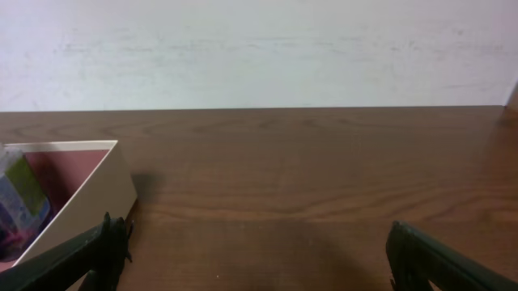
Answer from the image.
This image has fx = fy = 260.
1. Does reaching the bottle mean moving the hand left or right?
left
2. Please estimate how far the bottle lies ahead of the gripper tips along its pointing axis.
roughly 15.6 centimeters
